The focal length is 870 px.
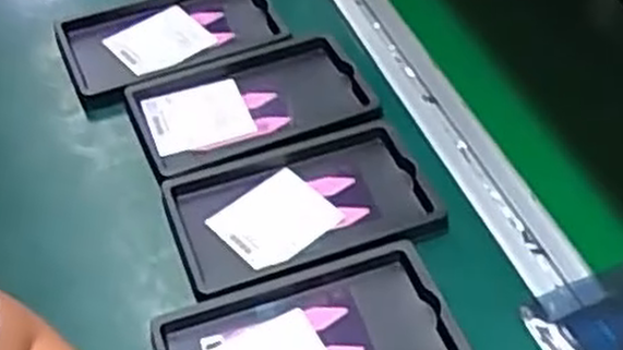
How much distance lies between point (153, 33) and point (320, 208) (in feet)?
0.671

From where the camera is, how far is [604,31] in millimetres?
854

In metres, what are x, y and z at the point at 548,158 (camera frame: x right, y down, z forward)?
(0.176, -0.012, 0.644)

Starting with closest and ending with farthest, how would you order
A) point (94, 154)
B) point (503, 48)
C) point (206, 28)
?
point (94, 154), point (206, 28), point (503, 48)

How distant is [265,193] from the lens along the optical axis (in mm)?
557

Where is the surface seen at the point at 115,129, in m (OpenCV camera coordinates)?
(-0.134, -0.031, 0.595)

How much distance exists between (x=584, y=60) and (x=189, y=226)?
0.523 metres

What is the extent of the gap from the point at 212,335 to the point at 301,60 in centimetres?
23.0

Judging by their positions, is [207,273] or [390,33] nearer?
[207,273]

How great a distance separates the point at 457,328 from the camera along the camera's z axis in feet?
1.577

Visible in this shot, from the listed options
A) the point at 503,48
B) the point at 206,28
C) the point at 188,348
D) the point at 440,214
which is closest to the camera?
the point at 188,348

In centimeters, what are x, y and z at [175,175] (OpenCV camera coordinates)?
(-8.7, 0.0, 55.5)

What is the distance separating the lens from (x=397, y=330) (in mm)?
492

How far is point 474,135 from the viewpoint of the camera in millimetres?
597

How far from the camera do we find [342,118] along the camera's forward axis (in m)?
0.585

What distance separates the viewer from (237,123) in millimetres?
603

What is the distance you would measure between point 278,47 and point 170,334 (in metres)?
0.242

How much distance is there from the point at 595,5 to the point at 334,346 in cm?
50.6

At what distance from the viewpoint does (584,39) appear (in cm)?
87.0

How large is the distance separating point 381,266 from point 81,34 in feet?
0.958

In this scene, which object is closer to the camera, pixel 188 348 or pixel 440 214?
pixel 188 348

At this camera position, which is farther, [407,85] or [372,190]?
[407,85]

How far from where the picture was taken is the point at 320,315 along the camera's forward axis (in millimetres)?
496
